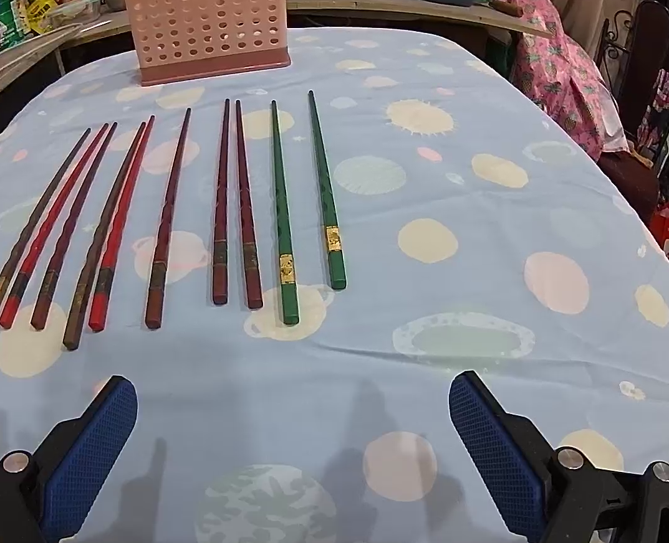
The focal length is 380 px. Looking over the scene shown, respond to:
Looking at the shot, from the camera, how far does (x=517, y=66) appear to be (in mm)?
839

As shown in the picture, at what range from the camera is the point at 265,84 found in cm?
36.3

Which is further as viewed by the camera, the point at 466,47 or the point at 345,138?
the point at 466,47

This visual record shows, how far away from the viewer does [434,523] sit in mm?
119

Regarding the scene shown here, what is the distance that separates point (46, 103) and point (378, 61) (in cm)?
44.9

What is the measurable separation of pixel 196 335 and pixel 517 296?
0.167 meters

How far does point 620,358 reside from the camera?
167mm

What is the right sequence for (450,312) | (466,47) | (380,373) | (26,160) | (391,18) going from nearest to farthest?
(380,373), (450,312), (26,160), (391,18), (466,47)

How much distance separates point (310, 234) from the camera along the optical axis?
21.9 centimetres

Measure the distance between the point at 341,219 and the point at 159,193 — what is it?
0.415 feet

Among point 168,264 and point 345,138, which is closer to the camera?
point 168,264

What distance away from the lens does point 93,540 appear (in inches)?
3.99

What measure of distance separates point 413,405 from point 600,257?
17.4 cm

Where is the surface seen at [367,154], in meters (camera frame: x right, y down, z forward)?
(0.025, -0.086, 0.276)

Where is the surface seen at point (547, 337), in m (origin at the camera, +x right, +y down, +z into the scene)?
(0.111, 0.033, 0.177)

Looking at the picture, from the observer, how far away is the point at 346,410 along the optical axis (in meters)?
0.151

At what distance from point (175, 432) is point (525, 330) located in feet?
0.561

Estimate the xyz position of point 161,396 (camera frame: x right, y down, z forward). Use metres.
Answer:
(-0.074, 0.055, 0.150)

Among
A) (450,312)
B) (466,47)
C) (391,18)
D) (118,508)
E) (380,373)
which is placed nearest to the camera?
(118,508)

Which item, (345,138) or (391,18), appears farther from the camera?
(391,18)

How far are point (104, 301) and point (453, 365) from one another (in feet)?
0.580

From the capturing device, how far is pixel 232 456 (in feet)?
0.442

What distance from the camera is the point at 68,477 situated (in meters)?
0.060
